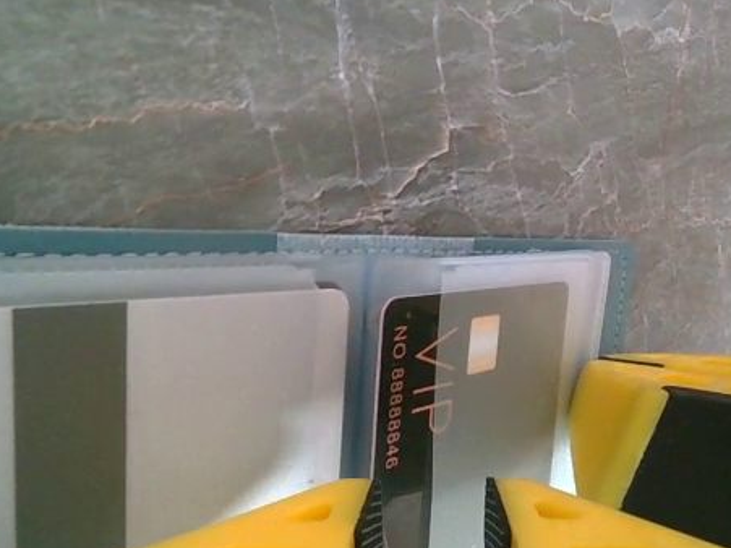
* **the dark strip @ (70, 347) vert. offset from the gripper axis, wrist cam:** Up: 29 millimetres.
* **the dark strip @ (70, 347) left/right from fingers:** Left: 46 millimetres.
